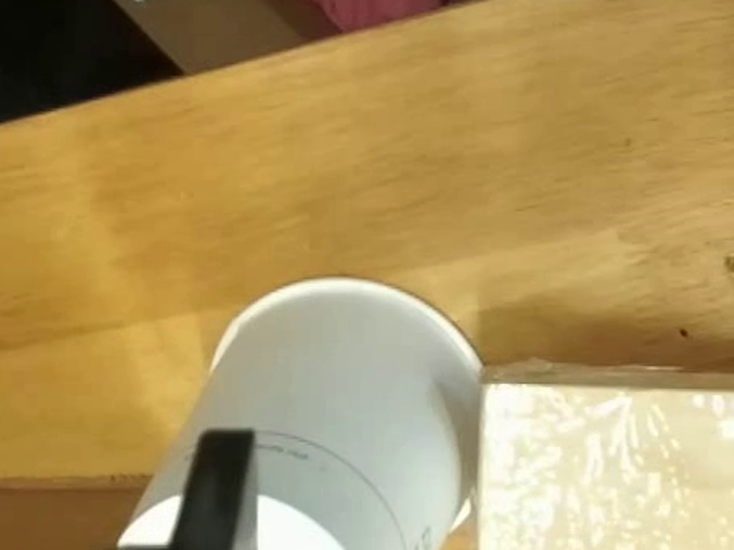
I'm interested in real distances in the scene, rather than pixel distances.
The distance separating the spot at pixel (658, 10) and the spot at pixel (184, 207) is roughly 5.7 inches.
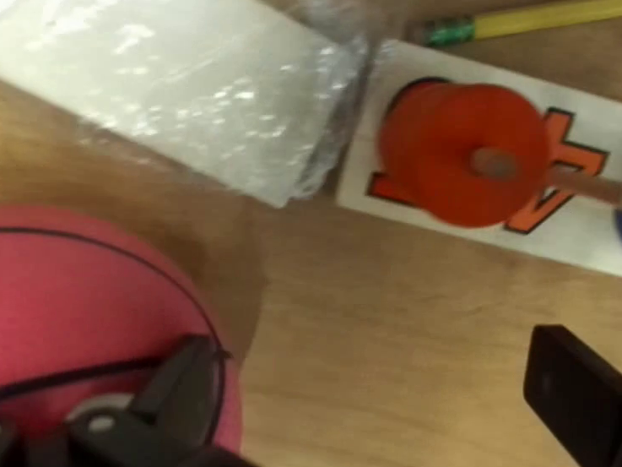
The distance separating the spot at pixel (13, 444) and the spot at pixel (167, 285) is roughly 2.4 inches.
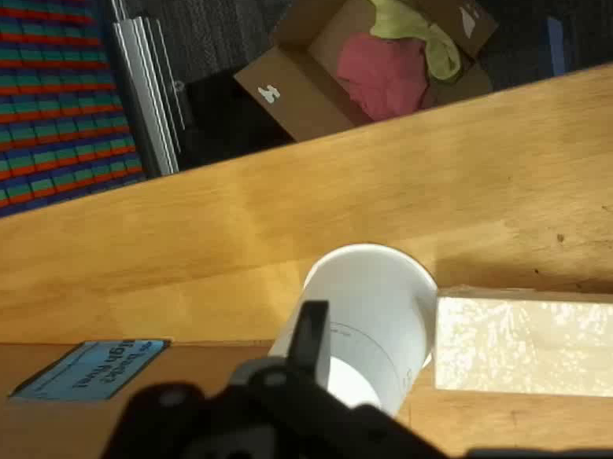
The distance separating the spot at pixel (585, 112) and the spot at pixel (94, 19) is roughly 49.6 inches.
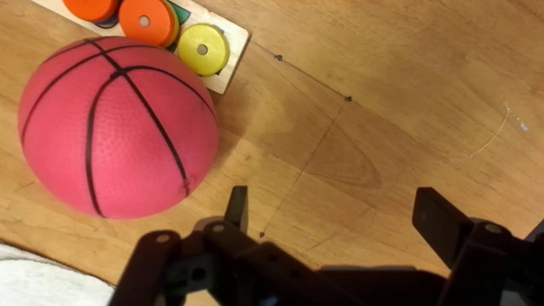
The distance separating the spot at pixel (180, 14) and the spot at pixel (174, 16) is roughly 0.5 inches.
